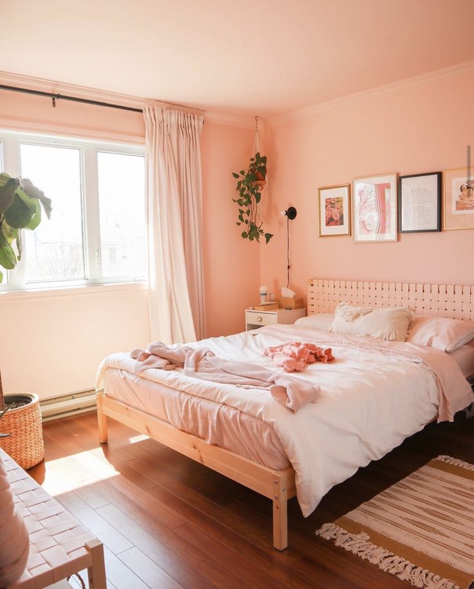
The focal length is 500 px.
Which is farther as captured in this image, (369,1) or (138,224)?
(138,224)

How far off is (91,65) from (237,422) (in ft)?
9.04

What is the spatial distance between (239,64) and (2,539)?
3.33 metres

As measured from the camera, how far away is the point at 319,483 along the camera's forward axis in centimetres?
217

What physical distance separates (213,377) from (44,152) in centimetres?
256

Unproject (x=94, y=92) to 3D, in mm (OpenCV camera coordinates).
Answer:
(-1187, -1680, 4121)

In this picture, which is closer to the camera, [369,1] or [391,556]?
[391,556]

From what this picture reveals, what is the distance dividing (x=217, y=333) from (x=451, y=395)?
2574mm

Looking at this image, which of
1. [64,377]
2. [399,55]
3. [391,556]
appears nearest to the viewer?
[391,556]

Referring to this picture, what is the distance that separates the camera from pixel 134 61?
348 centimetres

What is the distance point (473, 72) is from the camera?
3.65 m

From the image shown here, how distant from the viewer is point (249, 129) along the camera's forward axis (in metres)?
5.26

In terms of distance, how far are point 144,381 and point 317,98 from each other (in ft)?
9.89

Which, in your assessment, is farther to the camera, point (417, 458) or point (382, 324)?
point (382, 324)

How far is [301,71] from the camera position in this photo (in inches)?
148

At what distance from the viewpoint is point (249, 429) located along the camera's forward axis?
2273 mm

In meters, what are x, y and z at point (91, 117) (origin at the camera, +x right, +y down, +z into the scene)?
(-1.22, -1.49, 4.17)

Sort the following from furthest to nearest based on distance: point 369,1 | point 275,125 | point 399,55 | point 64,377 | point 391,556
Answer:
point 275,125
point 64,377
point 399,55
point 369,1
point 391,556

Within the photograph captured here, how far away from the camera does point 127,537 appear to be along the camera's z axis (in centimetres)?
231

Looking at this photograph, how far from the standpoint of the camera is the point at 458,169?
12.4 ft

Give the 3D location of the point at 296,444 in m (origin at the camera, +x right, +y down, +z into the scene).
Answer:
(0.26, 0.64, 2.13)

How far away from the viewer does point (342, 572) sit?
2.02m

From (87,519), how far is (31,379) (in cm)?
177
